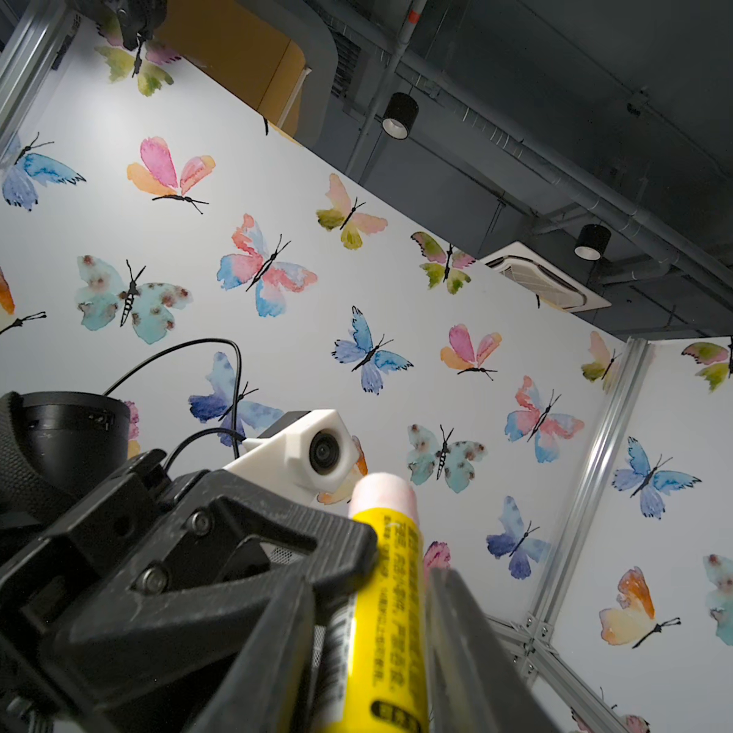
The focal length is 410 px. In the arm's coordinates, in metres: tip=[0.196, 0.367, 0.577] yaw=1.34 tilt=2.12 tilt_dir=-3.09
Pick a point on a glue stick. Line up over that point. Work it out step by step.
Glue stick: pixel (372, 673)
Spot straight below the gripper: (363, 597)
Gap right in the image ≈ 0.003 m
Gap up in the image ≈ -0.018 m
Image right, in the arm's axes = (cos(yaw), sin(yaw)) = (cos(1.34), sin(1.34)) = (0.229, 0.973)
Image up, in the arm's axes = (-sin(yaw), cos(yaw)) = (-0.973, 0.229)
Move = gap right × image right + gap up × image up = 0.003 × (0.229, 0.973) + (-0.018) × (-0.973, 0.229) = (0.018, -0.001) m
New position = tip + move = (0.196, 0.367) + (0.018, -0.001) = (0.214, 0.366) m
Distance to move = √(0.018² + (-0.001)²) = 0.018 m
Lined up before the move (within 0.02 m)? 0.018 < 0.02, so yes
